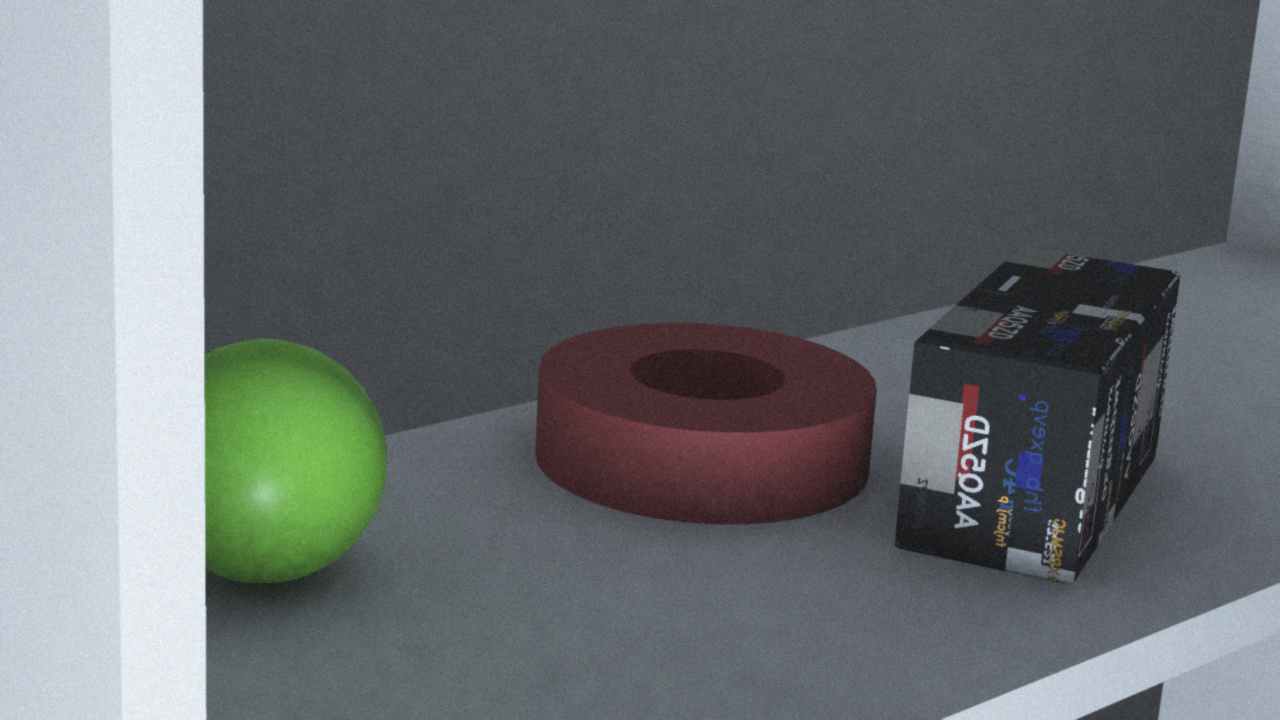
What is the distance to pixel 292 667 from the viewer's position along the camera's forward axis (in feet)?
1.218

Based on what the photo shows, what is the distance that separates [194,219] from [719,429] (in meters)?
0.201

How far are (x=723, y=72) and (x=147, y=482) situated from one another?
286.9cm

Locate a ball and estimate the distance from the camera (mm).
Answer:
(286, 461), 379 mm

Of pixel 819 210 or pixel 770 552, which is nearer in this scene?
pixel 770 552

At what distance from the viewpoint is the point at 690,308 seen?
10.519ft

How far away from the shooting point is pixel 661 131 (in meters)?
3.157

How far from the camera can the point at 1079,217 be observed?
2894mm

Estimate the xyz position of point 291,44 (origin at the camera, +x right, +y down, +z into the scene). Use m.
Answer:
(-0.526, -0.476, 3.428)

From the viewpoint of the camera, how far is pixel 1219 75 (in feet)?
9.061

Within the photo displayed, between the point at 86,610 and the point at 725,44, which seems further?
the point at 725,44

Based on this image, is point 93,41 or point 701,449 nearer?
point 93,41

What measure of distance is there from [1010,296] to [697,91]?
2688mm

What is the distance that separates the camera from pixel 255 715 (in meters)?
0.355

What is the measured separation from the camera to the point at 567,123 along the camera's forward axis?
322.7cm

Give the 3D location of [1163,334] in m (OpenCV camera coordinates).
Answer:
(0.108, -0.005, 0.467)

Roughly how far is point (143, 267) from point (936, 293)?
281.0cm

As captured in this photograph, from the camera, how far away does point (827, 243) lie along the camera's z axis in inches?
121.10

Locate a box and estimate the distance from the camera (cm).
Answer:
(1035, 412), 41.4 cm
